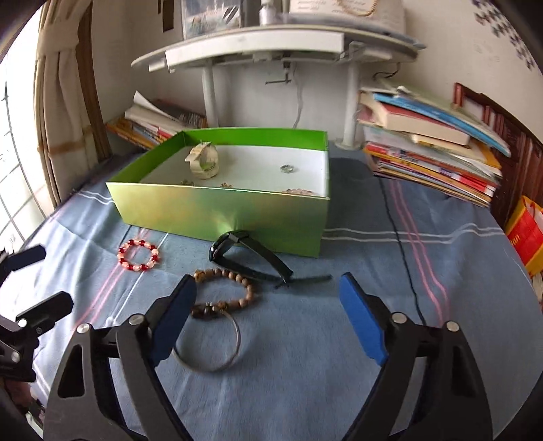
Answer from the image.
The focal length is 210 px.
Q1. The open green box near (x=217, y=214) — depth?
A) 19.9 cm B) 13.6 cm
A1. A

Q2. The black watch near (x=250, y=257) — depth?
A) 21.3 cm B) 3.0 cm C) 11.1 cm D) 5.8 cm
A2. A

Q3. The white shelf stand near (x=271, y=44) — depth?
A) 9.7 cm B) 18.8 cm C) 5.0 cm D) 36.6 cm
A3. B

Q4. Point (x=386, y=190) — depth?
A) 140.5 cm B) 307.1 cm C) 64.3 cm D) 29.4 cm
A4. D

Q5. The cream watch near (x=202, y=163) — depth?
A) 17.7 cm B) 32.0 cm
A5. B

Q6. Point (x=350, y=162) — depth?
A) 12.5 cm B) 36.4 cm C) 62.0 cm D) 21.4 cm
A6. B

